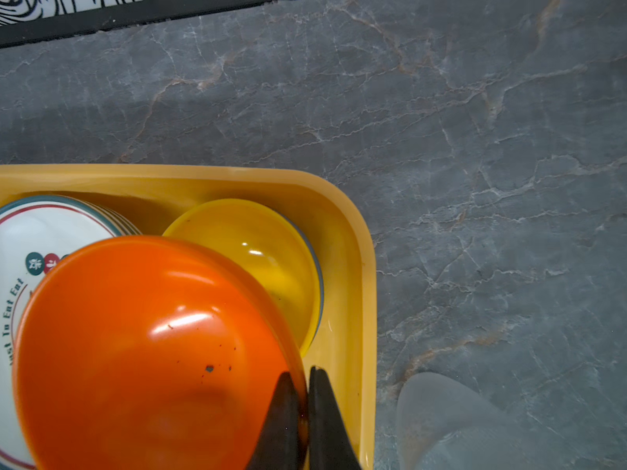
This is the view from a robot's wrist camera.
i need the depth for the surface at [328, 103]
[inches]
8.8in
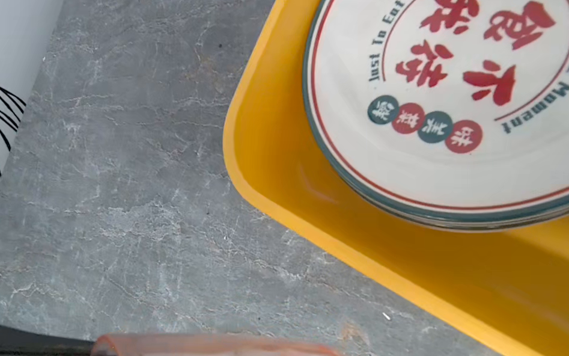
i need the depth for the surface at [545, 264]
[inches]
9.4in
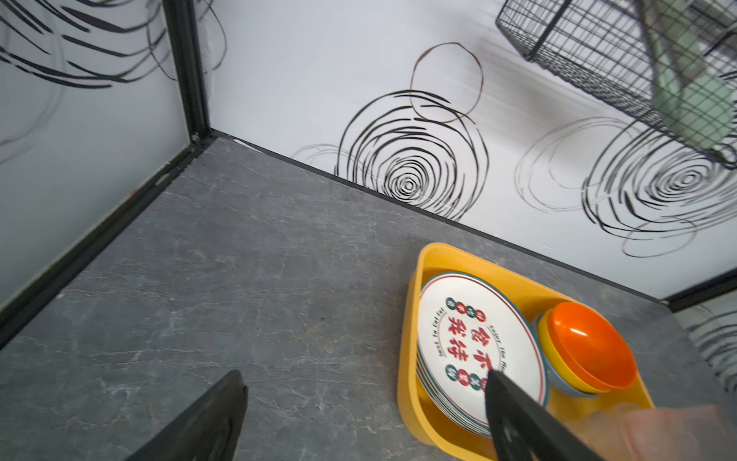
i need the depth for the surface at [656, 436]
[inches]
10.2in
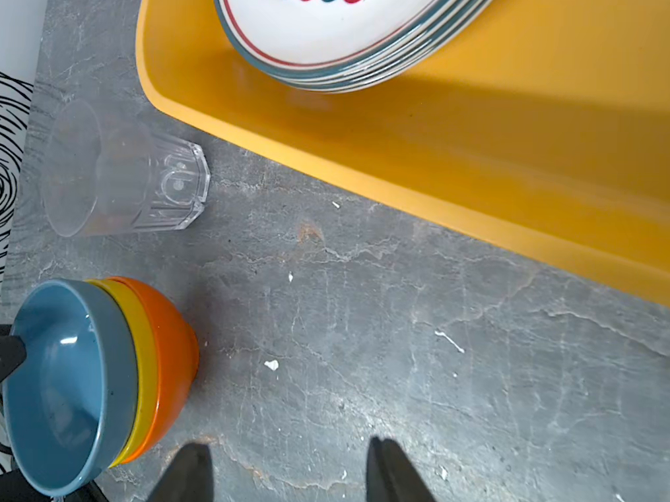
i need the depth for the surface at [354, 326]
[inches]
10.0in
